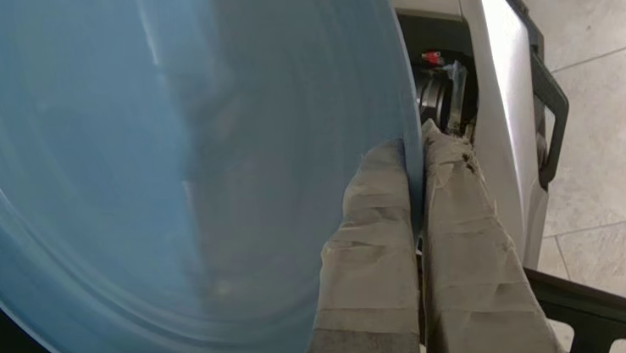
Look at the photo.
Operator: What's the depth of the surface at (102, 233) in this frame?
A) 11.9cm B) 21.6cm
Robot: B
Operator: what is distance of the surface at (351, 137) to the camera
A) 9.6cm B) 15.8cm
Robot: B
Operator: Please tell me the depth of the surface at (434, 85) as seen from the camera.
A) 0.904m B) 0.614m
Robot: A
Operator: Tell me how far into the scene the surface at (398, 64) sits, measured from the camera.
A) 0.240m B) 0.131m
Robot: B
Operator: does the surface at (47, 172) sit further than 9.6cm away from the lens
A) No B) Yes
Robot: B
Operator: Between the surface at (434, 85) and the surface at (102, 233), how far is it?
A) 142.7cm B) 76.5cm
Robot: B
